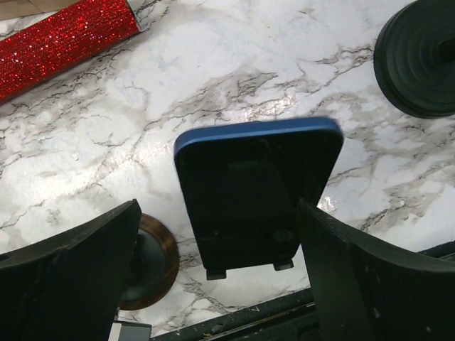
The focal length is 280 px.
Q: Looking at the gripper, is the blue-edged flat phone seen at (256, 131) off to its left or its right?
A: right
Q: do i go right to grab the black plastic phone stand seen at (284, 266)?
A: yes
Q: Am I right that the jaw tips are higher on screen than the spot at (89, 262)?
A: yes
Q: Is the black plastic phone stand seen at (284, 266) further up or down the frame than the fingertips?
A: down
